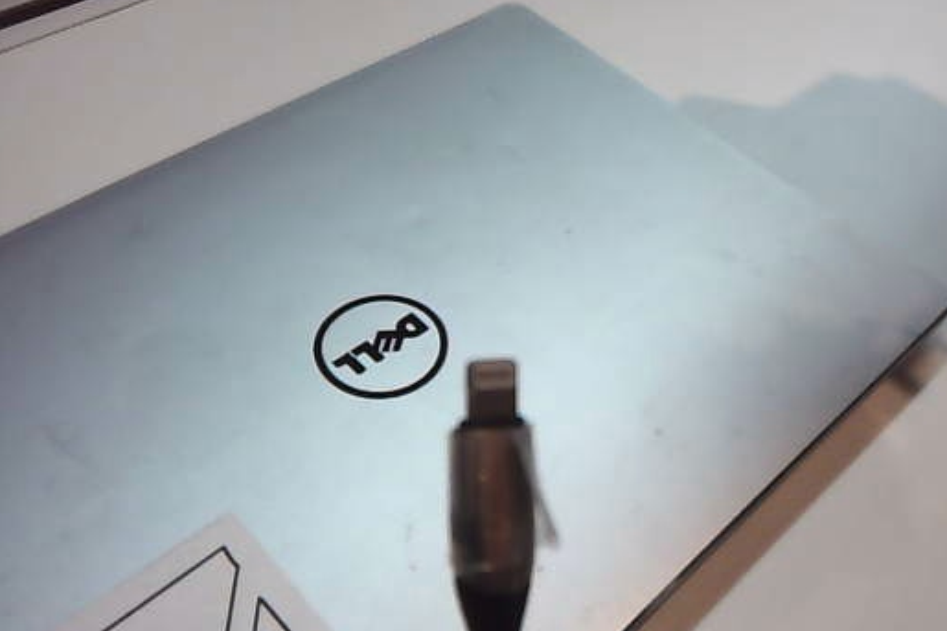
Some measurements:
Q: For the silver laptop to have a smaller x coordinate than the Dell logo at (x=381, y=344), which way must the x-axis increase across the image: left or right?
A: right
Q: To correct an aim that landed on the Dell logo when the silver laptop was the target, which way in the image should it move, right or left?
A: left
